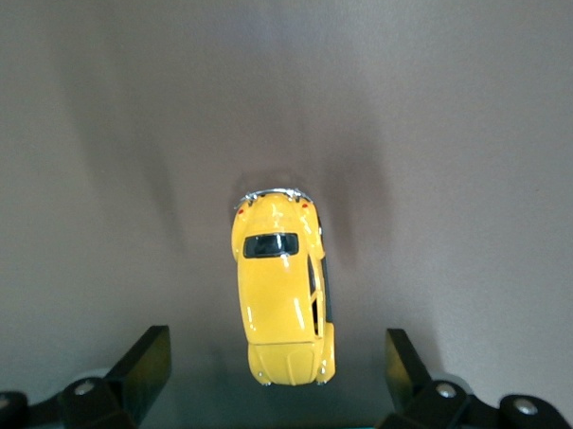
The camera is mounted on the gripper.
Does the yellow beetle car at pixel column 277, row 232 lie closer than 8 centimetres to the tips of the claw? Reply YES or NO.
YES

